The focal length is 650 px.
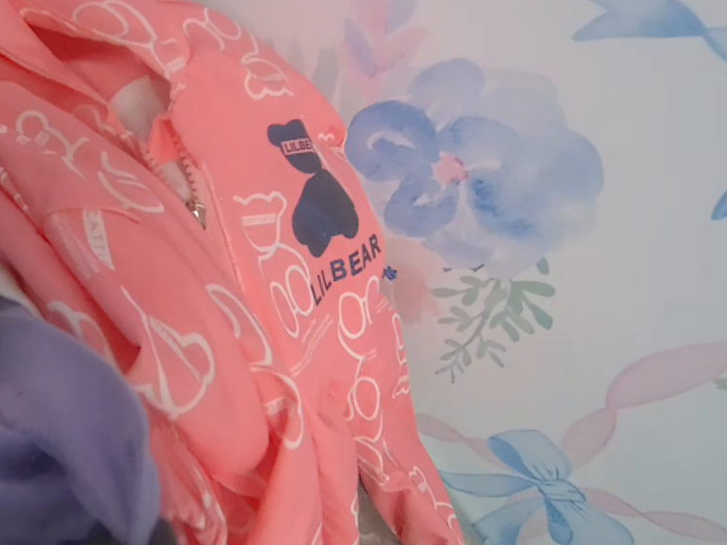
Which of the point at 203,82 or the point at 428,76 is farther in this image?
the point at 428,76

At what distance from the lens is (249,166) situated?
12.58 inches

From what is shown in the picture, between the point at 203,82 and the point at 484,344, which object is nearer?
the point at 203,82

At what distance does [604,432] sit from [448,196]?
0.22m

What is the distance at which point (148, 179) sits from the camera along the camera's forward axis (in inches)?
10.54

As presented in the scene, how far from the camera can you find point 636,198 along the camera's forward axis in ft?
1.51

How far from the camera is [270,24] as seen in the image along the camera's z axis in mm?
421

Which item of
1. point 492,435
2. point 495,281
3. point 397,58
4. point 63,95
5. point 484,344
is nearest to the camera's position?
point 63,95

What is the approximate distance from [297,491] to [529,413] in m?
0.33

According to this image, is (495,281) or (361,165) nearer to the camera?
(361,165)

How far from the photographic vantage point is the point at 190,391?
0.829ft

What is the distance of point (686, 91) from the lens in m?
0.41

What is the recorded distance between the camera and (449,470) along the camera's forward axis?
2.203ft

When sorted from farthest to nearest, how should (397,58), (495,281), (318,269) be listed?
(495,281), (397,58), (318,269)

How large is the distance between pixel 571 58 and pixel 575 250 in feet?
0.42

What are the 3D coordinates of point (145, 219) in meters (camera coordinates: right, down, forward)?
(-0.087, -0.019, 0.253)

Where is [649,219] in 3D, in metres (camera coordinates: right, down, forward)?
(0.158, -0.034, 0.468)

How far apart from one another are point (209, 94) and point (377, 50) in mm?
144

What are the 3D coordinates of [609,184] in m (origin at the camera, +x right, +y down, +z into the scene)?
(0.136, -0.053, 0.457)

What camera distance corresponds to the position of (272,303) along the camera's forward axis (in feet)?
1.04

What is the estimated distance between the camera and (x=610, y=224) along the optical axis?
47.6 centimetres

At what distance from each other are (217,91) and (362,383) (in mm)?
178

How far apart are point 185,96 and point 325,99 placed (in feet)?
0.44
